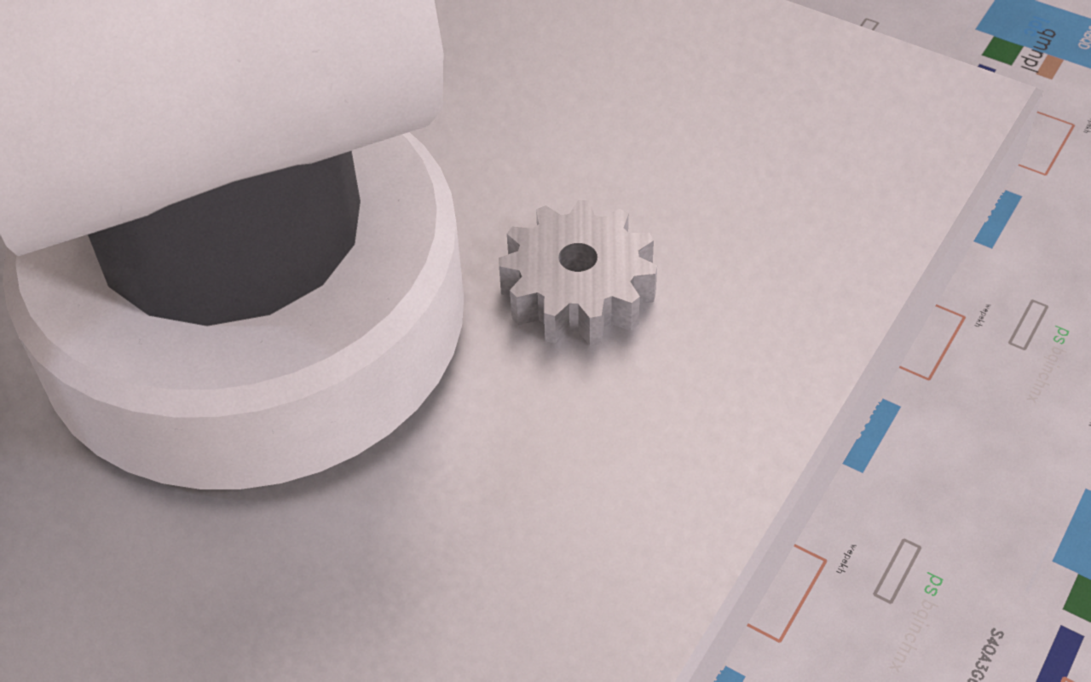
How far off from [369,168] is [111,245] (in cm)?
6.5

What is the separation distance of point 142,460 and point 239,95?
0.098m

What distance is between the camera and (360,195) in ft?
1.079

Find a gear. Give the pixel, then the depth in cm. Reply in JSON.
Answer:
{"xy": [587, 291], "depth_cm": 34.1}

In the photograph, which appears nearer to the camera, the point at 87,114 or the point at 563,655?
the point at 87,114

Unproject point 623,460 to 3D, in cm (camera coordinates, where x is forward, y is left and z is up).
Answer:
(32.4, -1.8, -2.7)

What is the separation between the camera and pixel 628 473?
32.1cm

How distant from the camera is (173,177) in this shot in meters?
0.261

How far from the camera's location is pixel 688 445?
1.069 feet

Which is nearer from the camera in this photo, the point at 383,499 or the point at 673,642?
the point at 673,642

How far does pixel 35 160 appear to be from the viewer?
0.798ft

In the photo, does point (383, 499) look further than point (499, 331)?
No

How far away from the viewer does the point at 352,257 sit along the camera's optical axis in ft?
1.039

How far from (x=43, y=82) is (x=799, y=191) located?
0.204 meters

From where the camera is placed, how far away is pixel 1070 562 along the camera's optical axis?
1037 mm

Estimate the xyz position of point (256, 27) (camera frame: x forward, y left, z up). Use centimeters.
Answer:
(24.6, 4.9, 5.3)

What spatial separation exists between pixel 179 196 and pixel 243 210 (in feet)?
0.049

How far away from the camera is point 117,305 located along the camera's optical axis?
0.310 m
